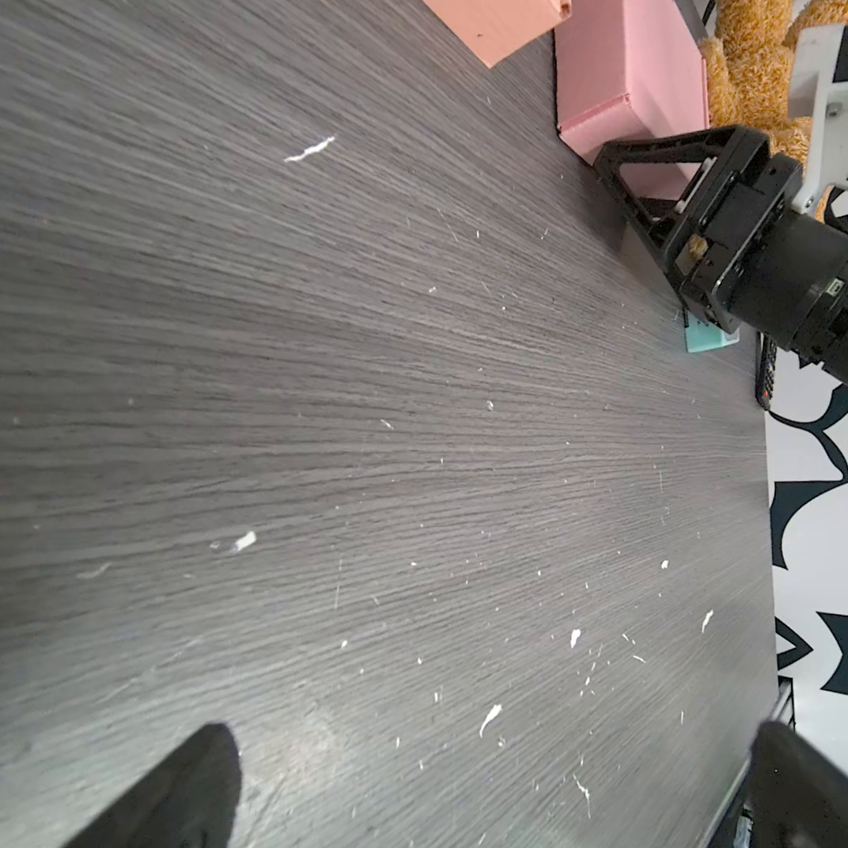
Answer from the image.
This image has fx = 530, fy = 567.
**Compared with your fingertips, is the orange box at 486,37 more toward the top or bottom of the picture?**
Top

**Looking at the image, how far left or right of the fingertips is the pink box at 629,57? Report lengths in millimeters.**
Right by 76 millimeters

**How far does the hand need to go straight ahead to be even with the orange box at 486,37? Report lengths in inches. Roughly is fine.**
9 inches

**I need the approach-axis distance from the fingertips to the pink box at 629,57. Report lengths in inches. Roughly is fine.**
10 inches

